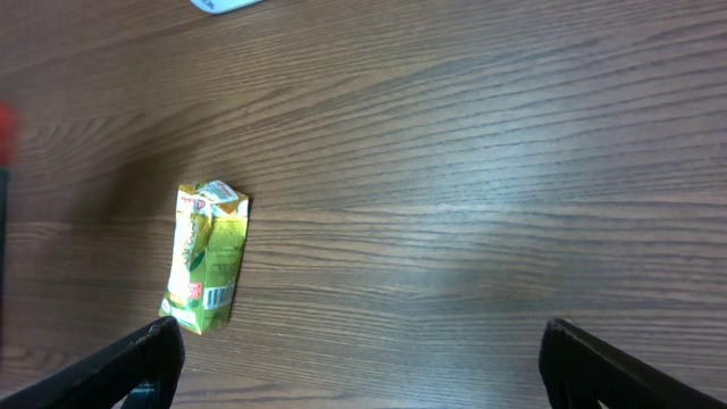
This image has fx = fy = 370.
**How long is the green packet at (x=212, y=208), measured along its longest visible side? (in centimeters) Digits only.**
13.9

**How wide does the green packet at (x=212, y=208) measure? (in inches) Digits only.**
2.4

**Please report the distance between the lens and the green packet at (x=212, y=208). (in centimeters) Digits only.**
33.2

